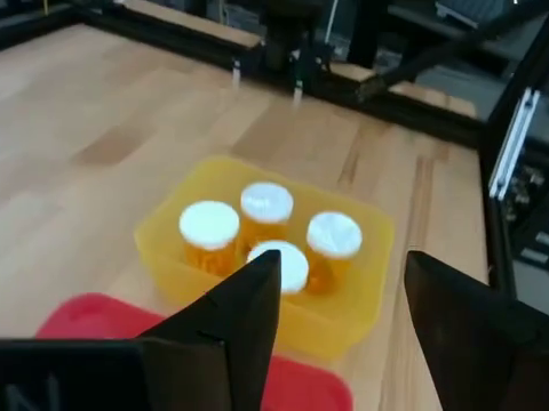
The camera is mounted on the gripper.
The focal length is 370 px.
Ranking pixel <474, 304> and pixel <148, 29> by depth, the farther comes out as pixel <148, 29>.
The camera's distance to pixel <167, 210> comes out to 308 mm.
Looking at pixel <340, 172> and pixel <336, 129>, what sits nearer the lens is pixel <340, 172>.
Looking through the camera, pixel <391, 364> is about 297 mm away.
The distance between the lens and pixel <164, 182> is 422 mm.
